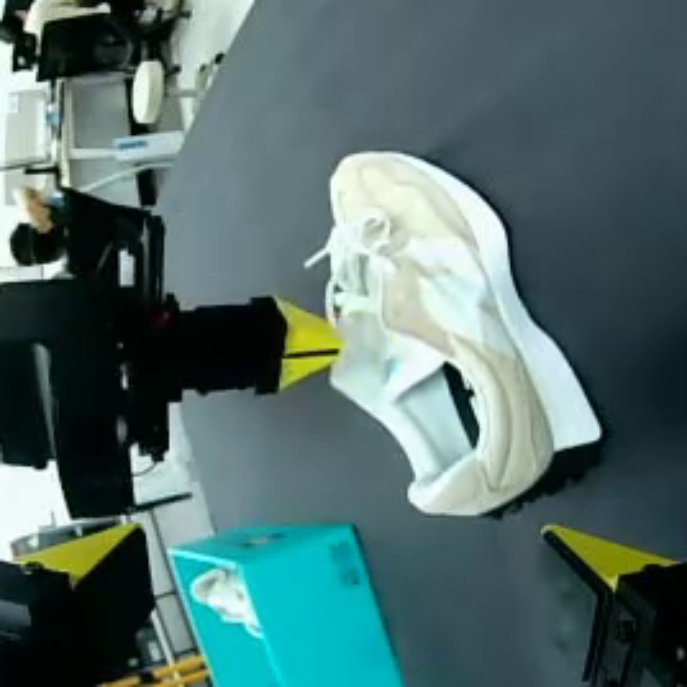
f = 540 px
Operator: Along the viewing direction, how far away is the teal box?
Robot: Roughly 19.1 inches.
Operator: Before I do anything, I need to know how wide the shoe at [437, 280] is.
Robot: About 5.3 inches across.
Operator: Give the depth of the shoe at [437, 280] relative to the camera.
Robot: The shoe at [437, 280] sits about 12.8 inches away.
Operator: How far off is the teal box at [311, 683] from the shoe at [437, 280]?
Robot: Straight line: 17.4 inches.
